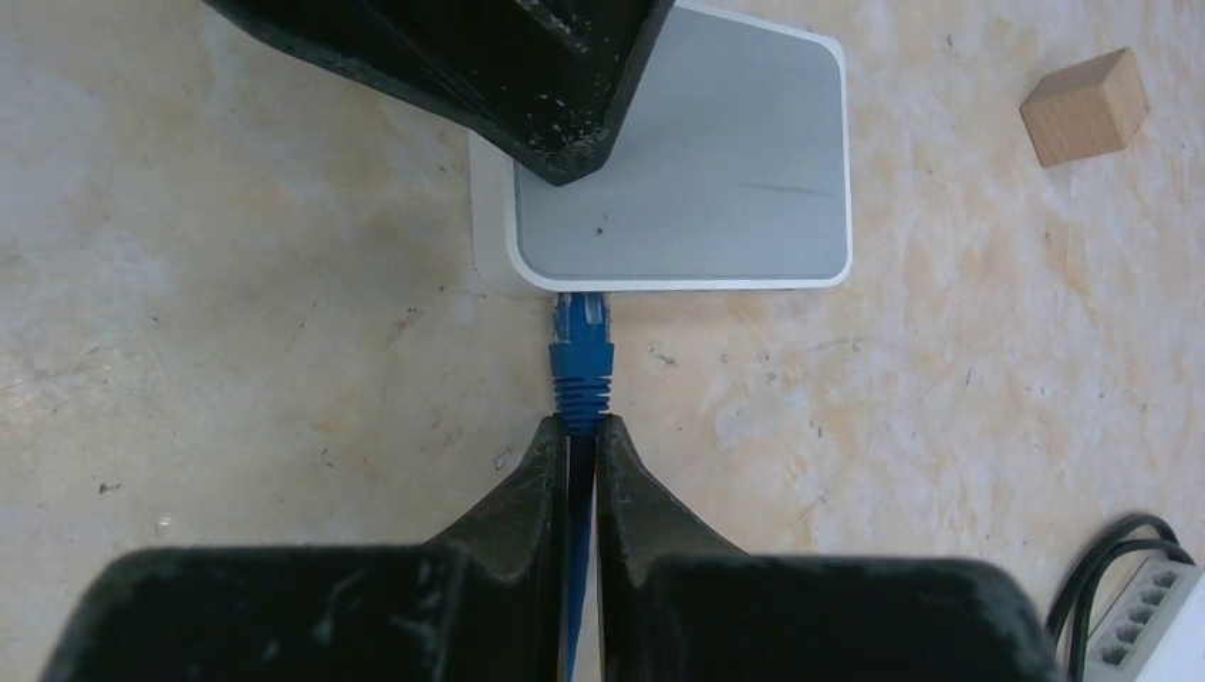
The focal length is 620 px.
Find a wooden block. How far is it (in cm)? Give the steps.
Position in the image: (1086, 107)
Edge pixels: (1072, 67), (1100, 153)
Size in the image = √((1100 - 1072)² + (153 - 67)²) = 90 px
Actual size ≈ 3.8 cm
Depth = focal length · actual size / size in the image = 620 · 3.8 / 90 = 26.2 cm
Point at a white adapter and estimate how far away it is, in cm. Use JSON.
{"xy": [1148, 635], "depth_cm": 28.0}
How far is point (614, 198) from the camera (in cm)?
13.5
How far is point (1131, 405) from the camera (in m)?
0.308
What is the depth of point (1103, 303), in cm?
29.3
